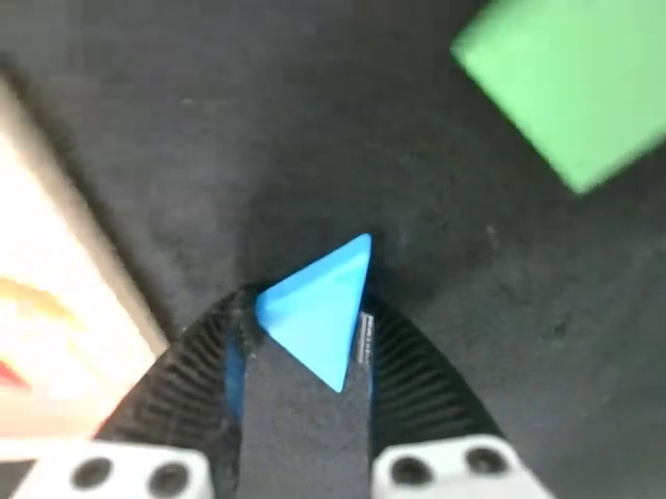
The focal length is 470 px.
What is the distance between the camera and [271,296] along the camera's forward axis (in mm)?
116

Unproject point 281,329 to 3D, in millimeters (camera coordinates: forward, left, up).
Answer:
(118, 11, -22)

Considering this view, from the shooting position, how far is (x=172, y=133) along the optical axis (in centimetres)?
9.5

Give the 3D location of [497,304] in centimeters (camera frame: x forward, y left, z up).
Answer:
(12.7, -4.6, -1.7)

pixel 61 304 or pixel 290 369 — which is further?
pixel 290 369

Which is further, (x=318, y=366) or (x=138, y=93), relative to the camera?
(x=318, y=366)

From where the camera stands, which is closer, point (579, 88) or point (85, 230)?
point (579, 88)

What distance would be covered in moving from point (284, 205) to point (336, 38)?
0.122 ft

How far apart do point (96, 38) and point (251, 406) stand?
0.12m

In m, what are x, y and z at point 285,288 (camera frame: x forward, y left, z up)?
(0.114, 0.010, -0.011)

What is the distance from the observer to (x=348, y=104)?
0.09m

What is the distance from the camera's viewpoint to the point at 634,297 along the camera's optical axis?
126 millimetres

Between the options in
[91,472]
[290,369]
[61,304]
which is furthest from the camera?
[290,369]

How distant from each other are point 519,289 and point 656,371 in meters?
0.06

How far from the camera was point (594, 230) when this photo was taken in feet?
0.36

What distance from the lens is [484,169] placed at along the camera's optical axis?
0.331 ft

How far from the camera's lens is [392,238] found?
0.11 metres

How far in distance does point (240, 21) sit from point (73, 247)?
6.2 cm

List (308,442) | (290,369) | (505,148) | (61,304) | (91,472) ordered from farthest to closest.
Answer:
1. (308,442)
2. (290,369)
3. (61,304)
4. (505,148)
5. (91,472)

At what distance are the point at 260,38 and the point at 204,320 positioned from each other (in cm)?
6.3

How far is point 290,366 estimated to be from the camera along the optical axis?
14.2 centimetres

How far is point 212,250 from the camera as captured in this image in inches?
4.49
